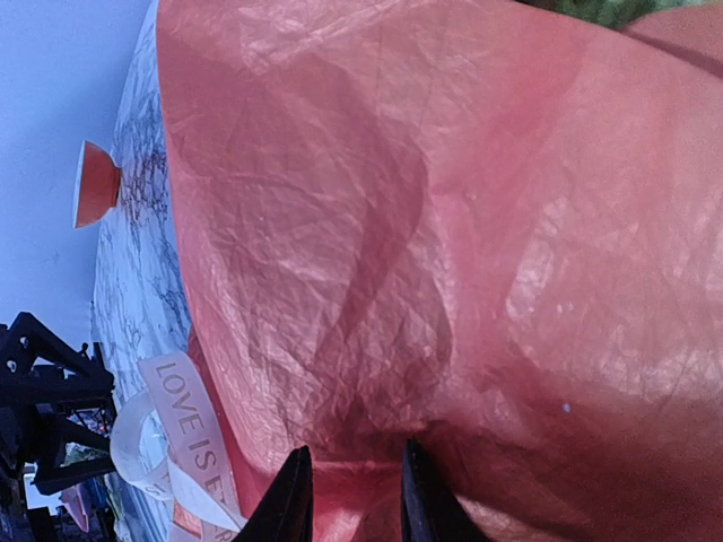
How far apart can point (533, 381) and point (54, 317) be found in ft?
2.842

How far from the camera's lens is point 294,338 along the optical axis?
0.311 ft

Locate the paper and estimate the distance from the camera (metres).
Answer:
(452, 226), 0.079 metres

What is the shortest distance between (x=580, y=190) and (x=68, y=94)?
2.424 ft

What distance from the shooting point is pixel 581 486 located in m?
0.063

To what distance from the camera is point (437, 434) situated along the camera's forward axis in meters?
0.082

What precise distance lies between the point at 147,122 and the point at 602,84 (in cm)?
39.4

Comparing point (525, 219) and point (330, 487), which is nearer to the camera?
point (525, 219)

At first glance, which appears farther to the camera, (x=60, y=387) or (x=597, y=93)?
(x=60, y=387)

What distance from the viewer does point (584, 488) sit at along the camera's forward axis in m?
0.062

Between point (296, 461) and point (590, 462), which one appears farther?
point (296, 461)

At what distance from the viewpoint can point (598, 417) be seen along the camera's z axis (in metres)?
0.062

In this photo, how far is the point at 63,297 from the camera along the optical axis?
2.090 ft

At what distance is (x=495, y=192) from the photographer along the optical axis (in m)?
0.073

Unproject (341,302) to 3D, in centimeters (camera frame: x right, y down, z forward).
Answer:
(-0.2, 0.8, 9.0)

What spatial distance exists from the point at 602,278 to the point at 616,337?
0.011m

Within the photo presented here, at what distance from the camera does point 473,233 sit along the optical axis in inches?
2.99

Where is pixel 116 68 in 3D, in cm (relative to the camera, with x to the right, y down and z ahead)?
(-40.9, -34.7, 53.1)
